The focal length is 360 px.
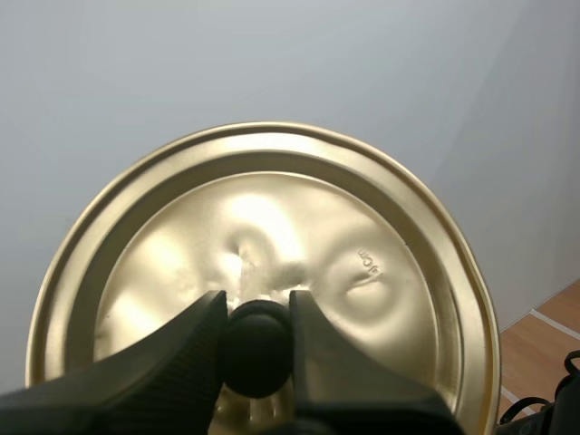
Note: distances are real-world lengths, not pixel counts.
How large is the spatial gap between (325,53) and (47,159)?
32.6 centimetres

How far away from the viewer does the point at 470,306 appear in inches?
5.23

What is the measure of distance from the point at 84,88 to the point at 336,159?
1.059 ft

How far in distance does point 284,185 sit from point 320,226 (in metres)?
0.023

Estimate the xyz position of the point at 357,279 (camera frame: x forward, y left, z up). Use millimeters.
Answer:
(143, -26, -27)

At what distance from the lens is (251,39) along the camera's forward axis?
39.0cm

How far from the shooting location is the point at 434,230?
5.45 inches

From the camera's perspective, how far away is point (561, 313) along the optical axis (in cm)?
63.4

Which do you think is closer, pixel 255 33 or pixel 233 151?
pixel 233 151

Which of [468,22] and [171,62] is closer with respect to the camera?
[171,62]

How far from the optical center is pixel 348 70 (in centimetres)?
43.7

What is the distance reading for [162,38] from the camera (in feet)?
1.186

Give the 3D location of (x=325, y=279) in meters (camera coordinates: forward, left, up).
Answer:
(0.143, -0.013, -0.027)

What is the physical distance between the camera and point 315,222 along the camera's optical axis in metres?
0.147

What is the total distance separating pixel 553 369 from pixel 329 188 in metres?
0.625

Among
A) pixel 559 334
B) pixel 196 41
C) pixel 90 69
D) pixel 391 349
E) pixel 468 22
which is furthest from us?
pixel 559 334

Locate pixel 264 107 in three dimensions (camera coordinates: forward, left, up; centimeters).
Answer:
(41.4, 3.5, 12.3)

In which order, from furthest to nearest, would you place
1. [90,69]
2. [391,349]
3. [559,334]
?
[559,334] → [90,69] → [391,349]

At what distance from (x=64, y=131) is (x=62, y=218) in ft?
0.301

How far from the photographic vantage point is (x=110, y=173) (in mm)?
378

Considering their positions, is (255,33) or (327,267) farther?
(255,33)

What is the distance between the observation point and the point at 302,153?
0.146 metres

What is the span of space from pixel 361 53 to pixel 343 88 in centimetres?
4.8
